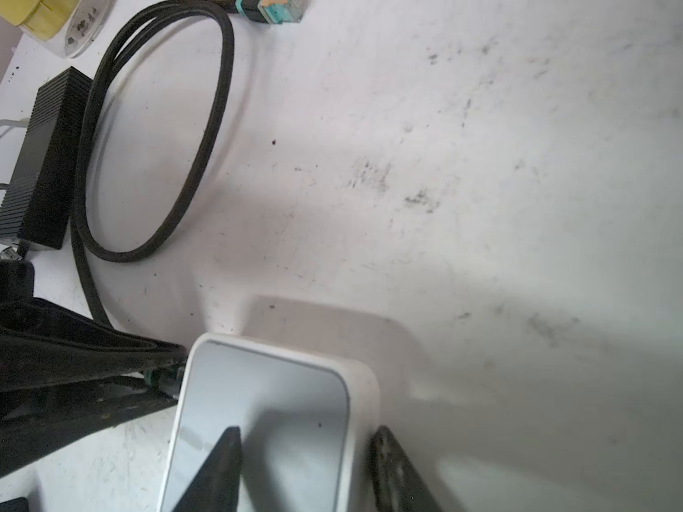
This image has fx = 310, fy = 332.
side shift to align with the switch at pixel (x=267, y=401) - left 0.011 m
approach-axis distance from fingertips to the switch at pixel (x=267, y=401) - 0.006 m
